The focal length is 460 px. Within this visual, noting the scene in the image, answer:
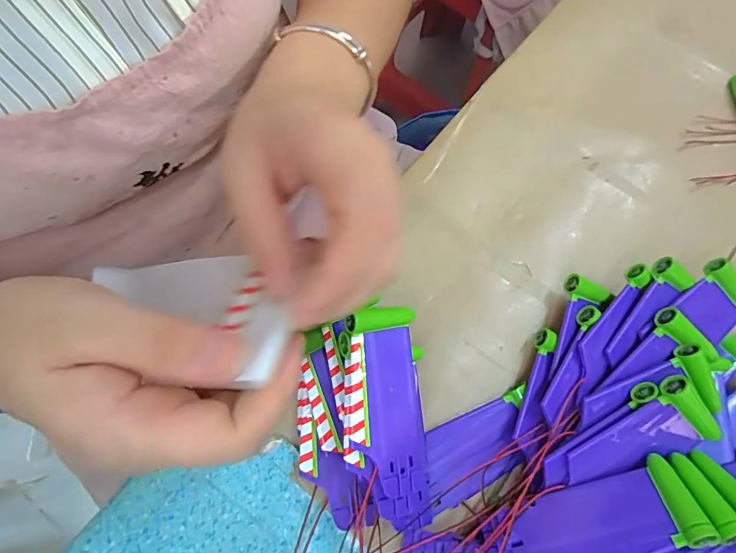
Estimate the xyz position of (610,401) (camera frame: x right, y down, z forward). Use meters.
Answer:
(0.119, 0.061, 0.225)

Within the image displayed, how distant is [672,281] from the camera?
24.9 centimetres

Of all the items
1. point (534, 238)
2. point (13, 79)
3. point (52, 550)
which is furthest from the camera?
point (52, 550)

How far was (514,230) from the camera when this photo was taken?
0.296m

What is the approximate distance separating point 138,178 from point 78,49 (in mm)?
64

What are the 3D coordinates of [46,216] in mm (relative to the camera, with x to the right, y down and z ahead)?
(-156, -29, 222)

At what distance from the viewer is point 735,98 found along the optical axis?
33.5 centimetres

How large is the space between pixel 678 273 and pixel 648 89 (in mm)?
169

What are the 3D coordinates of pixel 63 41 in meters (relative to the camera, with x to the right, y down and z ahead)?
(-0.127, -0.098, 0.191)

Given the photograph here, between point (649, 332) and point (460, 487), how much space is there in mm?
128

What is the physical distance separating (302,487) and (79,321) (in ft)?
0.487

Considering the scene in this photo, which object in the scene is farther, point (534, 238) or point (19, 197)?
point (534, 238)

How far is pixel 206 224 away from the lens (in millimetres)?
306

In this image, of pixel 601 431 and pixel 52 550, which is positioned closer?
pixel 601 431

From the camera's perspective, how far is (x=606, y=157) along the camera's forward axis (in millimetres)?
317

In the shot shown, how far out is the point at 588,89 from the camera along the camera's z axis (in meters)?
0.343

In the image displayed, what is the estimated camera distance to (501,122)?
32.9 cm

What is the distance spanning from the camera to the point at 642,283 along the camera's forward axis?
0.254 meters

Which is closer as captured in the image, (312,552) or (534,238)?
(312,552)

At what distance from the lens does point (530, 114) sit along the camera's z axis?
0.333 meters

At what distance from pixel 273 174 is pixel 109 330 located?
0.260ft

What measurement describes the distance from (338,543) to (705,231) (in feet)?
0.976

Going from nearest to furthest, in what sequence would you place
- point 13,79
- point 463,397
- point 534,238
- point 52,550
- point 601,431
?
1. point 13,79
2. point 601,431
3. point 463,397
4. point 534,238
5. point 52,550
